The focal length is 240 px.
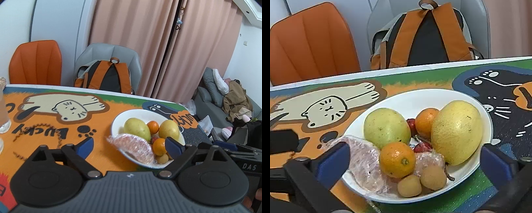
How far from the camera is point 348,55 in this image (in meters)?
1.109

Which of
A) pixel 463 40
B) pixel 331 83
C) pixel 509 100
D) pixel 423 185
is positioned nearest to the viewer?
pixel 423 185

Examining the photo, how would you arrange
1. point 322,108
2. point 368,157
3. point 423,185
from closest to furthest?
point 423,185 → point 368,157 → point 322,108

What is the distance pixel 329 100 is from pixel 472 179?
0.376 meters

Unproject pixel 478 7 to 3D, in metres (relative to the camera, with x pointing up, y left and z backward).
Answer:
(0.319, -0.251, -0.714)

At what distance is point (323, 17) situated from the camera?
3.578 ft

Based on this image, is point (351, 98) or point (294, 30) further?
point (294, 30)

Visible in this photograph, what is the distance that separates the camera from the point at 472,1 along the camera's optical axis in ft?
2.388

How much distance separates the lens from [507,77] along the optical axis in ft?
1.375

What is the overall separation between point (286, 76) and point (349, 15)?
44.1 cm

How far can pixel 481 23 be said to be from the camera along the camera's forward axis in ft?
2.355

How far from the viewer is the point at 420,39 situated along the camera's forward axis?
30.07 inches

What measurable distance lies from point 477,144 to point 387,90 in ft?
0.888

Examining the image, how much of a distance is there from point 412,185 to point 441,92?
0.167 meters

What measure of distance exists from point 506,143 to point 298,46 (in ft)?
3.652

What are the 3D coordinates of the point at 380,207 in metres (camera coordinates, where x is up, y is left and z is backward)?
(-0.122, 0.026, -0.277)

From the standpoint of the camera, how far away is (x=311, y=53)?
1.157 m

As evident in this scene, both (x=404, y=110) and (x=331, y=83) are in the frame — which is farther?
(x=331, y=83)

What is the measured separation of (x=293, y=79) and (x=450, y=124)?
1.073 m

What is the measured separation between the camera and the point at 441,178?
0.243 m

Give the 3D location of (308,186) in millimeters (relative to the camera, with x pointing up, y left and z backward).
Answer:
(-27, 30, -73)

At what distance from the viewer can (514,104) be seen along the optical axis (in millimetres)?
357

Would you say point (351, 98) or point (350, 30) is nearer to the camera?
point (351, 98)
